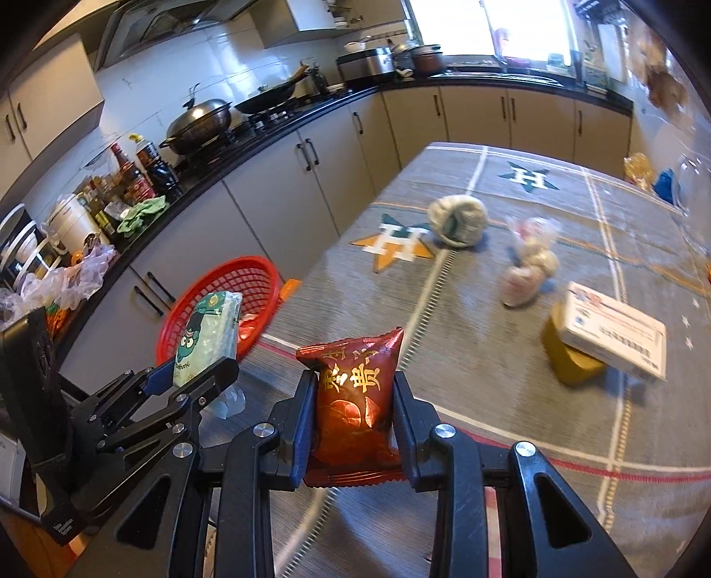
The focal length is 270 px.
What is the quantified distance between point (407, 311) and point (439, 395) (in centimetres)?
8.4

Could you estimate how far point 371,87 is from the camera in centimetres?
117.2

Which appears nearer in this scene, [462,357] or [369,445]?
[369,445]

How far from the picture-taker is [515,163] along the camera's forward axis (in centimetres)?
36.8

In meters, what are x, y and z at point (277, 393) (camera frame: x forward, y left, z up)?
(0.221, 0.063, -0.075)

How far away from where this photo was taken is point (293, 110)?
1.058 metres

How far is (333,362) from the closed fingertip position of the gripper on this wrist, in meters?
0.026

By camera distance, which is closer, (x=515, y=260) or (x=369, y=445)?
(x=369, y=445)

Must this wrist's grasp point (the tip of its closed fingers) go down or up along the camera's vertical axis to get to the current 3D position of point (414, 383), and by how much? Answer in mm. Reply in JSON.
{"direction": "down", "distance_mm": 22}

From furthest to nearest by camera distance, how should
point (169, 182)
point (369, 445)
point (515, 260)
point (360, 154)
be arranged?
point (360, 154), point (169, 182), point (515, 260), point (369, 445)

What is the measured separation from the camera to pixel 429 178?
1.275 ft

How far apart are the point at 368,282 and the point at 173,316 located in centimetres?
29.5

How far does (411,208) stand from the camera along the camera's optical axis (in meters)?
0.345

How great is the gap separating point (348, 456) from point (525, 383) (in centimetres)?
15.3

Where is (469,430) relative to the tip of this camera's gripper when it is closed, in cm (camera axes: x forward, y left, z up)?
(3.3, -8.2, -5.0)

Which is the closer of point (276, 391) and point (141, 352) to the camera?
point (276, 391)

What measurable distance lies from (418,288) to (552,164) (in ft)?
1.336

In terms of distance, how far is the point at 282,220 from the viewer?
98.9cm

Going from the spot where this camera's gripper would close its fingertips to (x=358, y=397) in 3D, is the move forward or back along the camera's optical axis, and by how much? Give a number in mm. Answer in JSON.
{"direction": "back", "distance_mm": 29}

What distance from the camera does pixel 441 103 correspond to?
111.4cm

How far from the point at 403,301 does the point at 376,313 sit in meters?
0.028

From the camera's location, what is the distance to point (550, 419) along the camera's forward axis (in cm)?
14.5

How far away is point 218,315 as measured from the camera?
0.168 meters

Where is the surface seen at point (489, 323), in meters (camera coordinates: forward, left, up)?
(0.210, -0.119, -0.015)

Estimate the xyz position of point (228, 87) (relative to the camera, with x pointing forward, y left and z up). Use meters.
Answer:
(1.003, 0.665, 1.189)

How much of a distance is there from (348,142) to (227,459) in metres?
1.381

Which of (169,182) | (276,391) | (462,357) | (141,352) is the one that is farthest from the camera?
(169,182)
